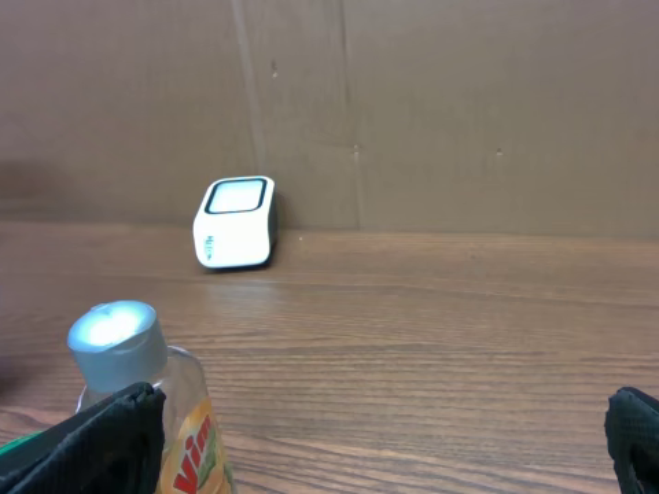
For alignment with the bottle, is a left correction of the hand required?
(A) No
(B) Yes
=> B
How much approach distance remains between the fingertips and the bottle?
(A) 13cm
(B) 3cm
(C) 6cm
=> C
